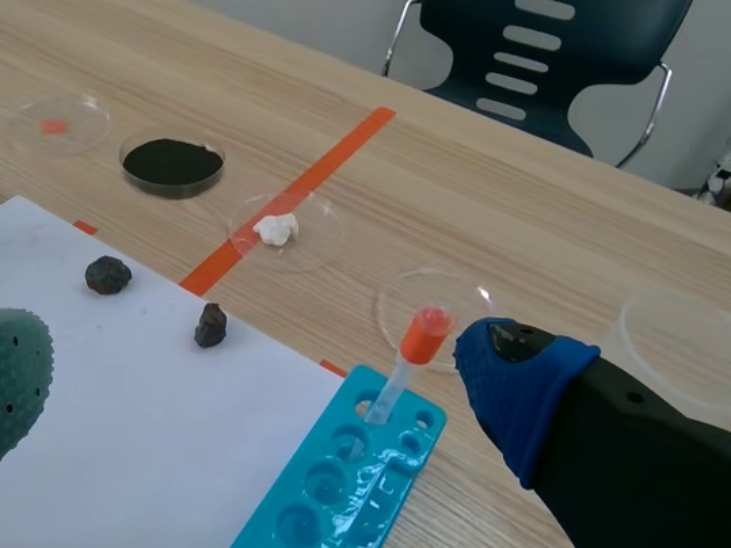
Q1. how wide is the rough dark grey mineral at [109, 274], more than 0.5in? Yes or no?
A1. Yes.

